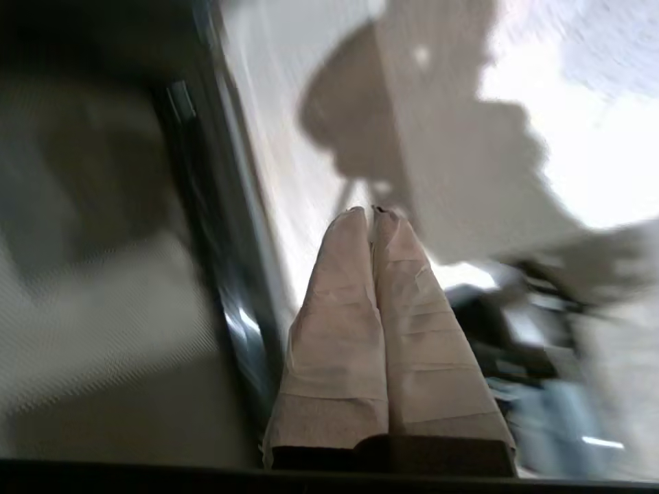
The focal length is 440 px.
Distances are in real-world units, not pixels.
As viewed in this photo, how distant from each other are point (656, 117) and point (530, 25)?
0.285 feet

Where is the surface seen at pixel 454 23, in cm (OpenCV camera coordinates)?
(7.6, -13.6, 26.8)

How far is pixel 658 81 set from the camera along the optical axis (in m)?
0.241

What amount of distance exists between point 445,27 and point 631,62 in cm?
10.5

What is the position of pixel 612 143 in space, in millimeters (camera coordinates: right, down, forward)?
(164, -60, 255)

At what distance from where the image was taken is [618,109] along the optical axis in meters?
0.250

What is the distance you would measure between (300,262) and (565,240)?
0.610 ft

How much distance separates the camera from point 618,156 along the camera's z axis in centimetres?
25.6

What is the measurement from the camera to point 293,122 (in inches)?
12.58

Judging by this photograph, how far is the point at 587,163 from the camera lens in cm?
26.2

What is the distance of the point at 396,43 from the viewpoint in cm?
28.2

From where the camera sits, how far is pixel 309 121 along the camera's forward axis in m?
0.315

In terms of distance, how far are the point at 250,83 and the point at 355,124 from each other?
87mm

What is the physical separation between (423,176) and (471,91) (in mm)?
60

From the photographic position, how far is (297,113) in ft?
1.040

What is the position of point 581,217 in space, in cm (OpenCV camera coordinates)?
(15.4, -1.8, 27.0)

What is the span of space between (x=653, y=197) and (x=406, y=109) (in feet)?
0.507

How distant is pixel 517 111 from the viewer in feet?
0.880
